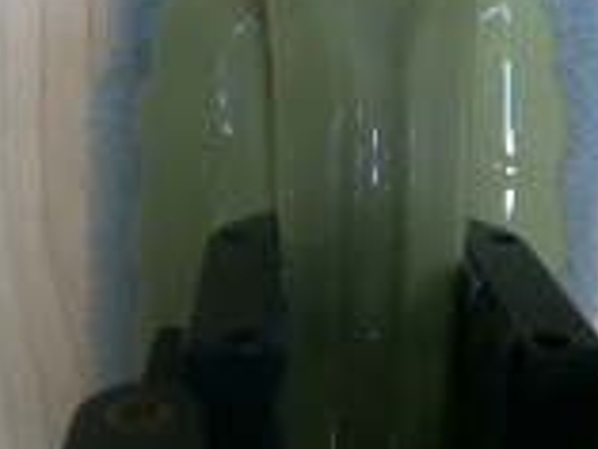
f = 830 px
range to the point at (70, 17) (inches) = 6.5
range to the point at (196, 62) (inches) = 3.8
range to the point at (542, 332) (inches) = 3.1
